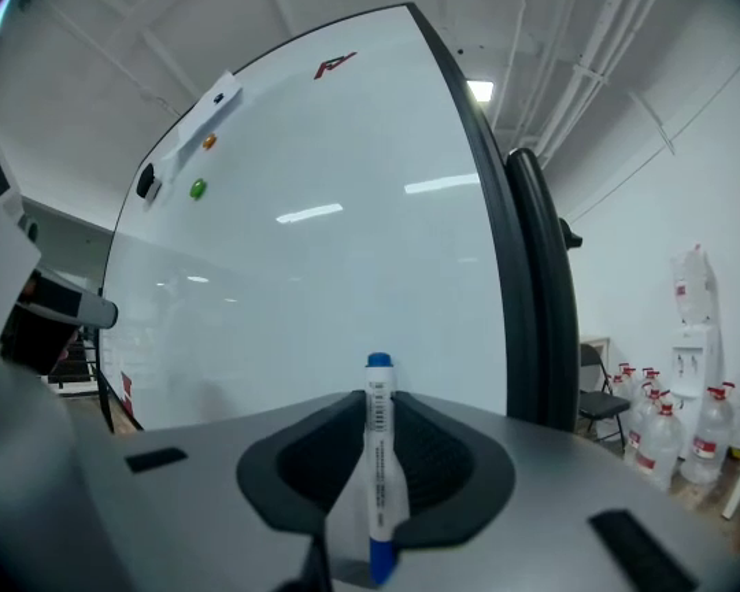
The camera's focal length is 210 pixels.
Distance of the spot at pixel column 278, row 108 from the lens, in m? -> It's 0.209 metres away.
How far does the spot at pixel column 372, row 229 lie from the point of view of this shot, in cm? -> About 13.8 centimetres.
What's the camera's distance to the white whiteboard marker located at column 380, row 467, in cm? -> Depth: 10.0 centimetres.
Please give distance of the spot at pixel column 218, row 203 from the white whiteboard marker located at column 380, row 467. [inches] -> Around 11.8 inches, point to point.
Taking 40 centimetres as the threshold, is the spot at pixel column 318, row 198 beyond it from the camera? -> no
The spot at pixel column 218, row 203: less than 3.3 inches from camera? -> no
